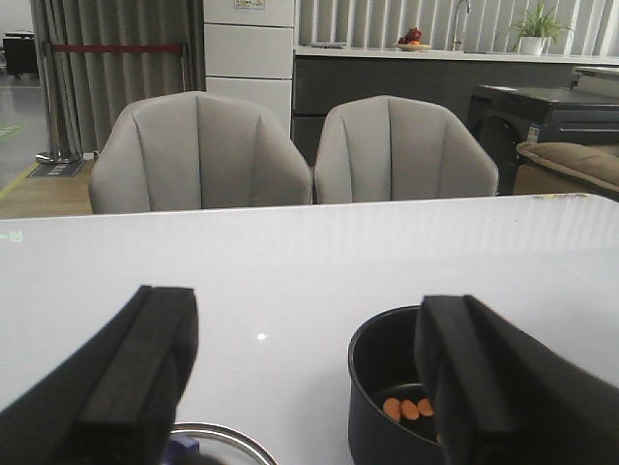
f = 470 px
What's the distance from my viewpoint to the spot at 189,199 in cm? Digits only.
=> 114.9
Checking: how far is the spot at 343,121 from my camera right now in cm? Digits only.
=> 121.8
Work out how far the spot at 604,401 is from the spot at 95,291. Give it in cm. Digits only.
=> 63.2
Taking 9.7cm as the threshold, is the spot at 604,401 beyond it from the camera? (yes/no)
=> No.
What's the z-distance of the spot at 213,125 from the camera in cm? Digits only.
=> 115.0
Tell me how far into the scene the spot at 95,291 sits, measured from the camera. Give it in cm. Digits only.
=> 61.0
